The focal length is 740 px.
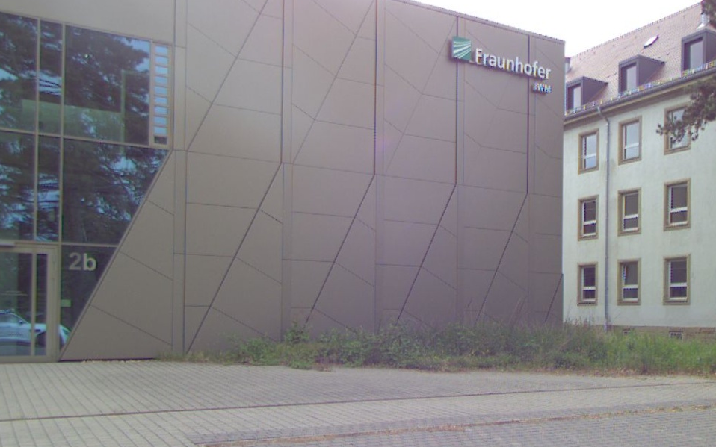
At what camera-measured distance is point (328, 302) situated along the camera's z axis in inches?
785

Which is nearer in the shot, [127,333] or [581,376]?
[581,376]

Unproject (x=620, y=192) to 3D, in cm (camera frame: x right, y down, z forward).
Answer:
(1379, -160, 3792)

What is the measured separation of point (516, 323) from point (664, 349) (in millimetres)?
3828

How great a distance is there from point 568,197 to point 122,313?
2880cm

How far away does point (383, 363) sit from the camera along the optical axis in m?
16.6

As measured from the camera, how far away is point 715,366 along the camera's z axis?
675 inches

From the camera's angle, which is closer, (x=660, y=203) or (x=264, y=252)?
(x=264, y=252)

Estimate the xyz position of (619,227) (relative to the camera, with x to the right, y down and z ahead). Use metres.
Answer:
(13.38, 0.22, 36.84)

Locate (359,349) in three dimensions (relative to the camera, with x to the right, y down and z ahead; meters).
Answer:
(0.06, 2.92, 17.52)

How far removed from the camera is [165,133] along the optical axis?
18476 mm

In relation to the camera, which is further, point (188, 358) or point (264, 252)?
point (264, 252)

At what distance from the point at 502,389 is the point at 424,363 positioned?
12.9 ft

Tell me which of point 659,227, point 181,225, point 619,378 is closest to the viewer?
point 619,378

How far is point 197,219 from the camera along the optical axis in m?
18.6

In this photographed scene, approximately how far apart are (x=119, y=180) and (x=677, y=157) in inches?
1233

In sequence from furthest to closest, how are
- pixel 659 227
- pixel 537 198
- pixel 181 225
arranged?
pixel 659 227
pixel 537 198
pixel 181 225

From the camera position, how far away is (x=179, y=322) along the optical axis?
1818cm

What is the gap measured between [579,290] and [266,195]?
989 inches

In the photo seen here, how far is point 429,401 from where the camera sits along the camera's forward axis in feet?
37.2

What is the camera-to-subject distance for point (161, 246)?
18122 millimetres

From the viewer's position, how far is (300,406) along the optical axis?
1069cm

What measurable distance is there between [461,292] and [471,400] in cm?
1056
